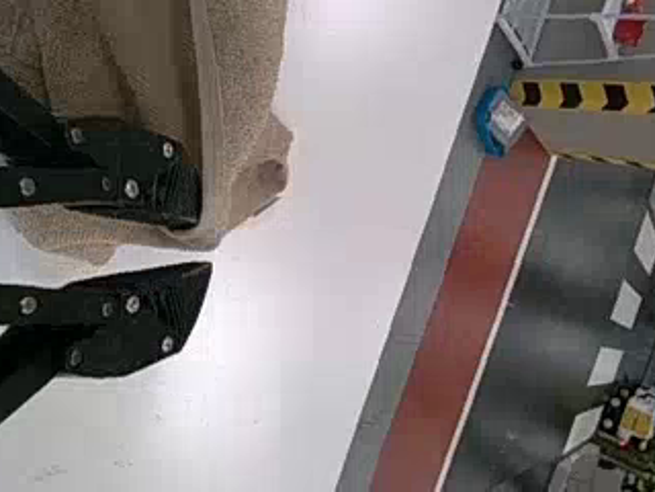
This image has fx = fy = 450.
distance camera to the spot at pixel column 514, row 468 ... 4.13 m
the spot at pixel column 418, row 429 depth ... 2.45 m
the spot at pixel column 561, row 183 range from camera ... 3.04 m
depth of the spot at pixel column 610, row 130 ... 2.07 m
the spot at pixel column 138, row 394 distance to camera ... 0.32 m
farther from camera (the spot at pixel column 119, row 449 vs the spot at pixel column 510, row 275) ... the spot at pixel column 510, row 275
